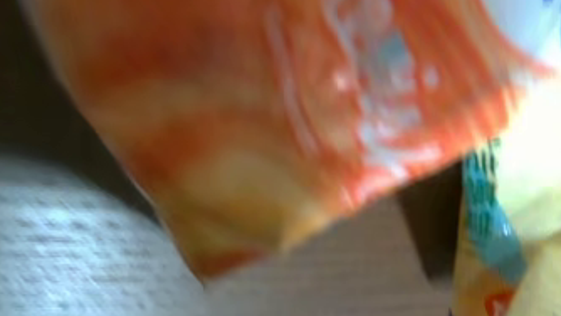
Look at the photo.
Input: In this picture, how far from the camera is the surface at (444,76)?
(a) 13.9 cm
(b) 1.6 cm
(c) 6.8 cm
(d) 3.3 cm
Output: (c)
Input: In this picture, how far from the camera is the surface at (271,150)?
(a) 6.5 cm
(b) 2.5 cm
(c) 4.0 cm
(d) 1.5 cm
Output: (a)
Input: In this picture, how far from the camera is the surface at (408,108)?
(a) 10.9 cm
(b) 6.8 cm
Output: (b)
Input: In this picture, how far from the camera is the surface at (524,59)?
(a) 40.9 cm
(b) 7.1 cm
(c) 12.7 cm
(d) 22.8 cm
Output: (b)
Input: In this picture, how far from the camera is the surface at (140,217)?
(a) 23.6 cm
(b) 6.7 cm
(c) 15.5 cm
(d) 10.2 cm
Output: (d)
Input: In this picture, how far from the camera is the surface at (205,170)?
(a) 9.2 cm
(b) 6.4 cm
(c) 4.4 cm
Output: (b)
